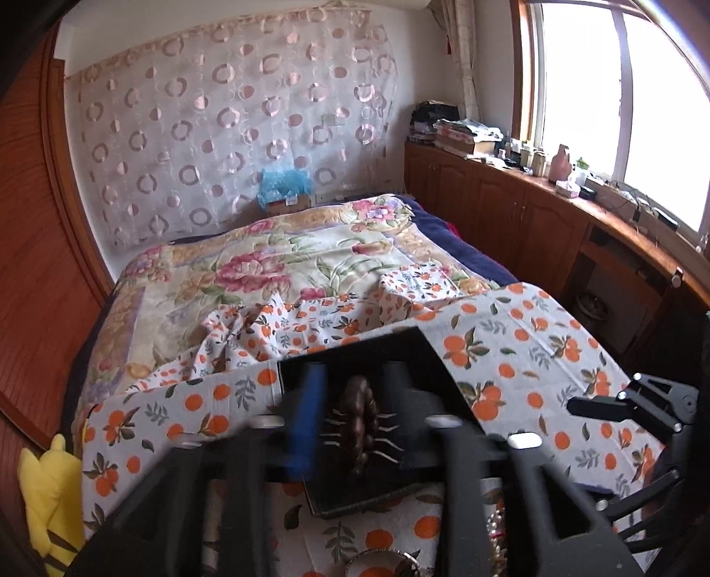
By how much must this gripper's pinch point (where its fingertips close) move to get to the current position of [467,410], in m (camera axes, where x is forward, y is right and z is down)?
(0.047, 0.083, 0.044)

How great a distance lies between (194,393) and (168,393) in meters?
0.04

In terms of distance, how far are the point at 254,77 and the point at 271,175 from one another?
0.73 m

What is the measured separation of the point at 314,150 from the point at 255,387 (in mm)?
1847

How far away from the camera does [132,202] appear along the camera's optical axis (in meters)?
1.31

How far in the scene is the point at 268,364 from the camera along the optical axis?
27.8 cm

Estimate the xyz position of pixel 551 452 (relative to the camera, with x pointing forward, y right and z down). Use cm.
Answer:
(18.2, 19.0, 14.5)

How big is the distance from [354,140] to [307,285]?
1409mm

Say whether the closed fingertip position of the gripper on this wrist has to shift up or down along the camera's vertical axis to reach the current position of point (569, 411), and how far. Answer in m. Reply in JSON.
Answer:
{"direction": "down", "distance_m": 0.048}

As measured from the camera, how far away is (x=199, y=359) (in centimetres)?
53.3

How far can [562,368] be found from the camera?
254 mm

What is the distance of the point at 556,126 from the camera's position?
1122 millimetres

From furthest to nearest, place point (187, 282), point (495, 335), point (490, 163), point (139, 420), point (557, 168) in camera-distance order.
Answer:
1. point (490, 163)
2. point (557, 168)
3. point (187, 282)
4. point (495, 335)
5. point (139, 420)

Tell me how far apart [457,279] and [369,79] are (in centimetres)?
162.0

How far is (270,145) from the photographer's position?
5.153 ft

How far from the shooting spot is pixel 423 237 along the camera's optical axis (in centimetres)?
108.3

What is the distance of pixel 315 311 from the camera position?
0.73 m

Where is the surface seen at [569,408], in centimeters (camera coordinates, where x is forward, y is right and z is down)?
(14.9, 16.4, 8.1)

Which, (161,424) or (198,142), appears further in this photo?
(198,142)

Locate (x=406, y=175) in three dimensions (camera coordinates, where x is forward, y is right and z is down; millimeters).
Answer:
(2030, 418, -1025)

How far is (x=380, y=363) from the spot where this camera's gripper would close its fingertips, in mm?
115

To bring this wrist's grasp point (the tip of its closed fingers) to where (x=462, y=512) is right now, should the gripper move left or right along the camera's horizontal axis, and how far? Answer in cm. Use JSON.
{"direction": "right", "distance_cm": 2.2}

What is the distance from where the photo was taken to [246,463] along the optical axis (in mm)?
55

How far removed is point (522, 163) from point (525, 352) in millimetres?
1608

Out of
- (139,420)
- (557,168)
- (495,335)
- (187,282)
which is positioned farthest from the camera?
(557,168)

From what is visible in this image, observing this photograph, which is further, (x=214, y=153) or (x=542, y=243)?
(x=214, y=153)

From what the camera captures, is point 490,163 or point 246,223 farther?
point 246,223
